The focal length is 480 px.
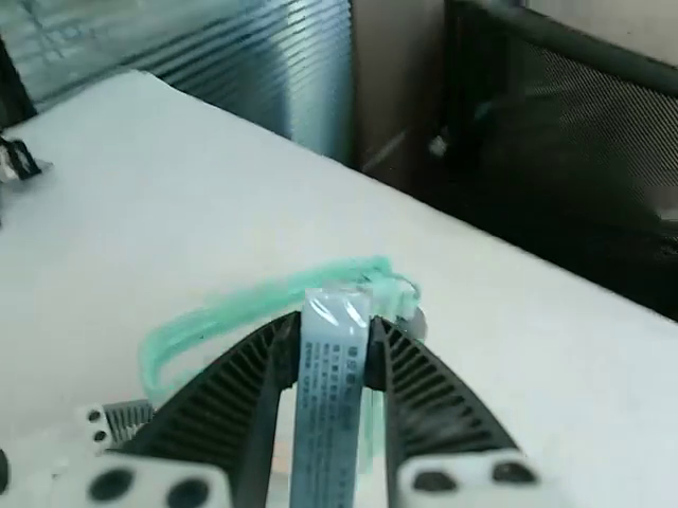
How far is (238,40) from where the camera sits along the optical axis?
863 mm

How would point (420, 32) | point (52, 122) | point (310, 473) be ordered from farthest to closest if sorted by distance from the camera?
point (420, 32), point (52, 122), point (310, 473)

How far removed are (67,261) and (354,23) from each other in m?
0.821

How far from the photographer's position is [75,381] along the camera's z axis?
38.3cm

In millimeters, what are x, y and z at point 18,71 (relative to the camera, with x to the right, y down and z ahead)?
(-415, -229, 595)

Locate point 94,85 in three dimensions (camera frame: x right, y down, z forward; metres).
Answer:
(-0.362, -0.240, 0.679)

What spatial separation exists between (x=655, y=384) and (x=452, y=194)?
536mm

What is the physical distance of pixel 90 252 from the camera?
0.472 meters

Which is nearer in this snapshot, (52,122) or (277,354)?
(277,354)

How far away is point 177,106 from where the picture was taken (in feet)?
2.143

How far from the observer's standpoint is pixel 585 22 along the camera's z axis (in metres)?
0.611

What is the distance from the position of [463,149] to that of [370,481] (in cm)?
62.5

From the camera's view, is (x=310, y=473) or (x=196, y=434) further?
(x=310, y=473)

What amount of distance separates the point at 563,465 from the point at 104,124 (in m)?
0.630

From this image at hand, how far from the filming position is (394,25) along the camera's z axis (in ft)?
3.788

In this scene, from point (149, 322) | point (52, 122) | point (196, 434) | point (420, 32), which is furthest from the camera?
point (420, 32)

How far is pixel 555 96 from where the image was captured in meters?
0.667

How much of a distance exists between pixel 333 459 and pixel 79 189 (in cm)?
50.9

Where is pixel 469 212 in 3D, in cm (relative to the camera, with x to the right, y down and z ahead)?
(22.0, -7.8, 87.8)

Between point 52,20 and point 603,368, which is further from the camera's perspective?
point 52,20

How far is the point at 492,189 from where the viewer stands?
84.2cm

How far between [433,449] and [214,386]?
0.152ft

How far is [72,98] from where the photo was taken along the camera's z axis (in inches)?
25.56
